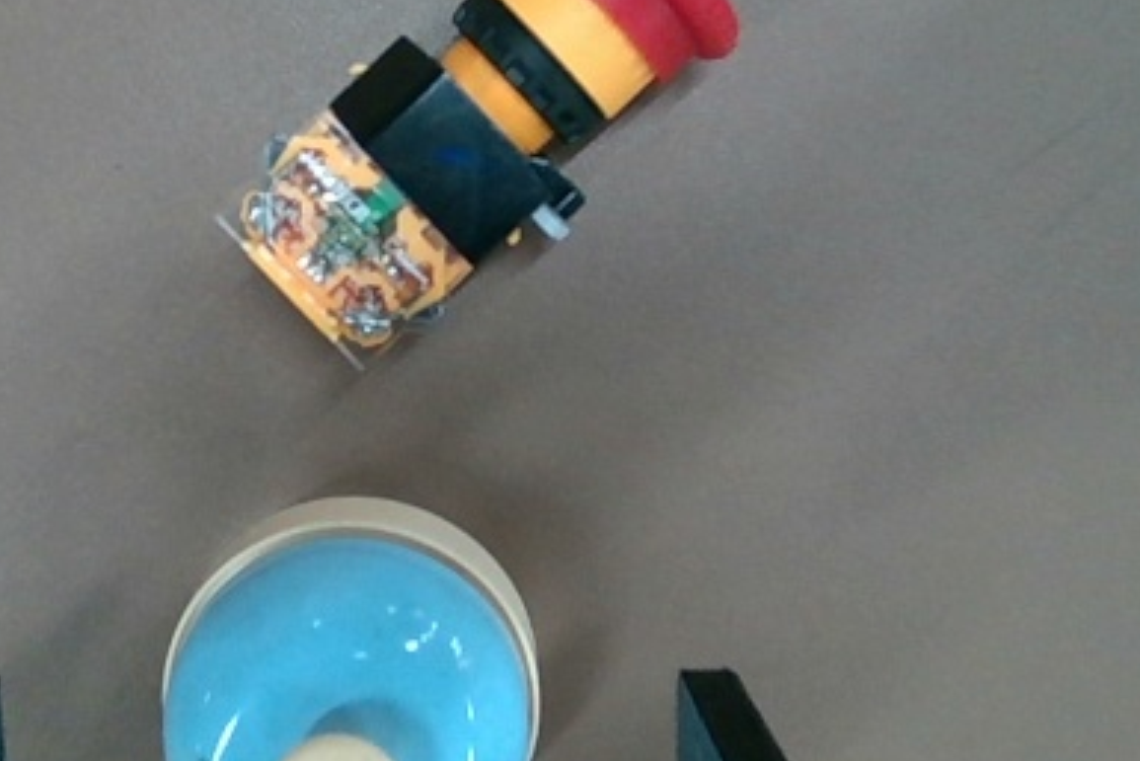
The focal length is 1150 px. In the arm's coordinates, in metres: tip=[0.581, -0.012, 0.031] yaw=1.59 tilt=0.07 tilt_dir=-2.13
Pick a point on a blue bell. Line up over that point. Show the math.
Blue bell: pixel (350, 703)
Spot straight below the gripper: (344, 673)
Error right in the image ≈ 0.001 m
Error up in the image ≈ -0.004 m
Image right, in the arm's axes = (cos(yaw), sin(yaw)) = (cos(1.59), sin(1.59)) = (-0.019, 1.000)
Image up, in the arm's axes = (-sin(yaw), cos(yaw)) = (-1.000, -0.019)
Move = error right · image right + error up · image up = 0.001 · (-0.019, 1.000) + (-0.004) · (-1.000, -0.019) = (0.004, 0.001) m
Goal = tip + move = (0.581, -0.012) + (0.004, 0.001) = (0.585, -0.011) m
Distance to move = √(0.004² + 0.001²) = 0.004 m
Lined up to begin with (within 0.02 m)? 0.004 < 0.02, so yes
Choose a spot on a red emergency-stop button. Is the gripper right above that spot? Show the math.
Red emergency-stop button: pixel (484, 111)
Spot straight below the gripper: (344, 673)
Error right in the image ≈ 0.022 m
Error up in the image ≈ 0.083 m
Image right, in the arm's axes = (cos(yaw), sin(yaw)) = (cos(1.59), sin(1.59)) = (-0.019, 1.000)
Image up, in the arm's axes = (-sin(yaw), cos(yaw)) = (-1.000, -0.019)
Move = error right · image right + error up · image up = 0.022 · (-0.019, 1.000) + 0.083 · (-1.000, -0.019) = (-0.083, 0.020) m
Goal = tip + move = (0.581, -0.012) + (-0.083, 0.020) = (0.498, 0.008) m
Distance to move = √((-0.083)² + 0.020²) = 0.085 m
Lined up (within 0.02 m)? 0.085 ≥ 0.02, so no
